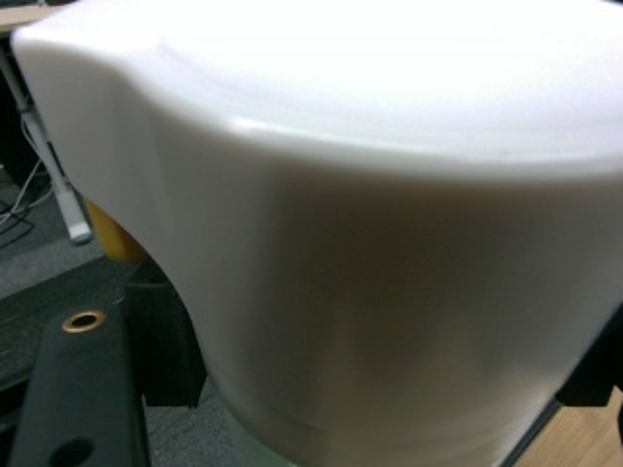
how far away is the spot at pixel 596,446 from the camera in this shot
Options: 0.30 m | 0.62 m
0.30 m
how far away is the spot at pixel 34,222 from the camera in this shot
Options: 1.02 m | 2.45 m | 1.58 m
1.58 m
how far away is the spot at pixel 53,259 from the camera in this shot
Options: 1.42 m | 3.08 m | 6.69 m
1.42 m
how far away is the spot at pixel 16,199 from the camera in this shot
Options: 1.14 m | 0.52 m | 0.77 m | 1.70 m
1.70 m
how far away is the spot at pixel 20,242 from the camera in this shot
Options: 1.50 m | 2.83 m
1.50 m
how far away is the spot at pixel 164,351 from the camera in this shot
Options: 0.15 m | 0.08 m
0.08 m
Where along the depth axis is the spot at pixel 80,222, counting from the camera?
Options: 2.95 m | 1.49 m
1.49 m
